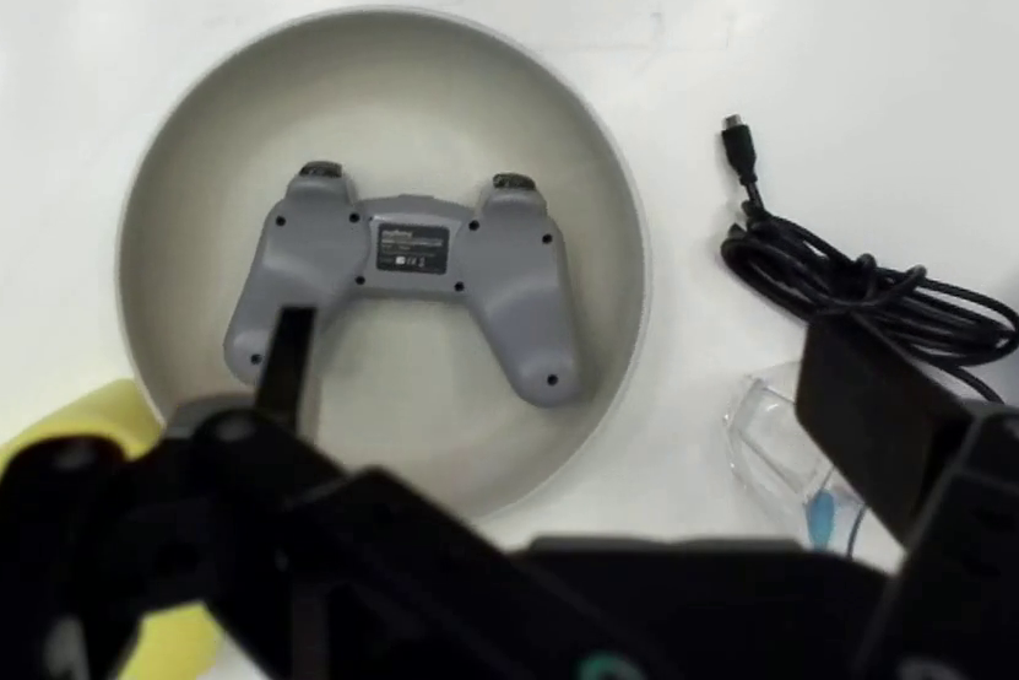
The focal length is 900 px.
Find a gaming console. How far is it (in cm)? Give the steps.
Pixel: (410, 252)
Opposite edges: (250, 269), (570, 293)
Span in the image = sqrt((570 - 250)**2 + (293 - 269)**2) = 321 px
Real span ~ 13.5 cm
Depth = focal length * real span / span in the image = 900 * 13.5 / 321 = 37.9 cm
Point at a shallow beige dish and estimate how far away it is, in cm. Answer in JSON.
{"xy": [393, 104], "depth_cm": 40.7}
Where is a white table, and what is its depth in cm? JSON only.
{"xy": [0, 104], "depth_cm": 42.3}
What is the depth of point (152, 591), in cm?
11.4
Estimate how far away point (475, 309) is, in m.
0.384
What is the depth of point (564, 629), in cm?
7.4
